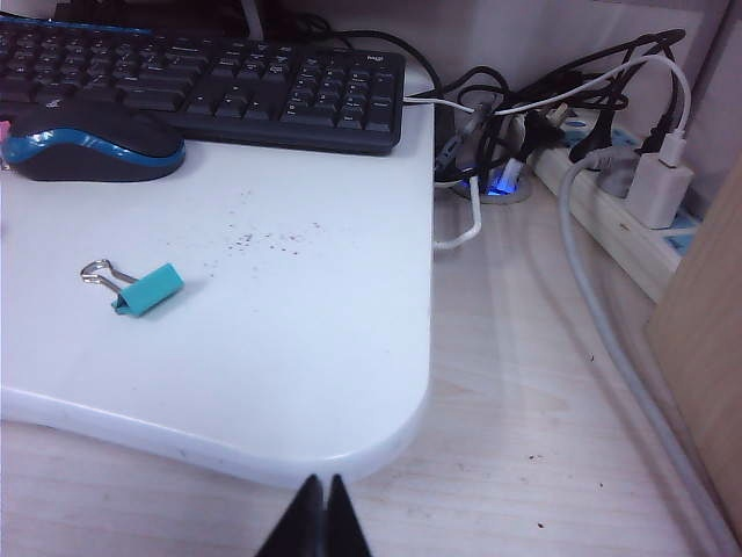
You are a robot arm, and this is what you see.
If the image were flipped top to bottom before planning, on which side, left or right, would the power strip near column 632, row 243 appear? right
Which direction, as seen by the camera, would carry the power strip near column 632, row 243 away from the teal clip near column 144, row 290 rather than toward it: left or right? right
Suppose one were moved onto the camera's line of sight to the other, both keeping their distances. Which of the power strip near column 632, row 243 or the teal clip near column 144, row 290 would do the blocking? the teal clip
